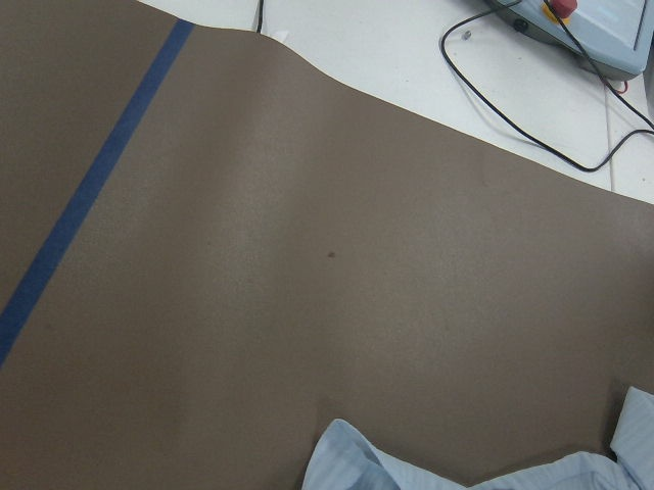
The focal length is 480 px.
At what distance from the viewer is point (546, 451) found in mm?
235

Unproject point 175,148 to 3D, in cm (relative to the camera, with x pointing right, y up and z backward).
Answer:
(-7.8, 5.1, -24.5)

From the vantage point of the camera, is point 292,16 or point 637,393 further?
point 292,16

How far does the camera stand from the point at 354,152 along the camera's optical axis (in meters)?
0.28

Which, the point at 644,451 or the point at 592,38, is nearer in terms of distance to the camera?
the point at 644,451

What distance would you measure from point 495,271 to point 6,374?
24.0cm

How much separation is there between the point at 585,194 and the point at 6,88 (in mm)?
344

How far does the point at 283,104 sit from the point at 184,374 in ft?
0.53

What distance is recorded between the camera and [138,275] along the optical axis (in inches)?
8.39

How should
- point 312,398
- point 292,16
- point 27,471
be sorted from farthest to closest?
point 292,16 > point 312,398 > point 27,471

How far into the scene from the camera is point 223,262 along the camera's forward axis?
0.23 meters

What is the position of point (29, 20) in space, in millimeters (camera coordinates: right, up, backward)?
(-159, 121, -251)

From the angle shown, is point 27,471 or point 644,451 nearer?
point 27,471

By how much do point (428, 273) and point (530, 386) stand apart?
0.08 meters

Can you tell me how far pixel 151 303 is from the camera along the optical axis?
210 millimetres

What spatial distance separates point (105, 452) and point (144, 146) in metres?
0.14

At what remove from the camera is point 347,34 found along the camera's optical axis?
47.3cm

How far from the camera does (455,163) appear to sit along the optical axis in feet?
0.97

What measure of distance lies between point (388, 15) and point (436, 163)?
0.29 metres

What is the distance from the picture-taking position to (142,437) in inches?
7.39

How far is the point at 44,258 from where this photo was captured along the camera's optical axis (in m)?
0.20

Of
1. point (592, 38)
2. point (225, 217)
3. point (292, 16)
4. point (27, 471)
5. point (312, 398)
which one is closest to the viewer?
point (27, 471)

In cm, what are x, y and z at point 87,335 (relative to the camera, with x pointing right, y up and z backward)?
(-10.0, -3.6, -19.7)
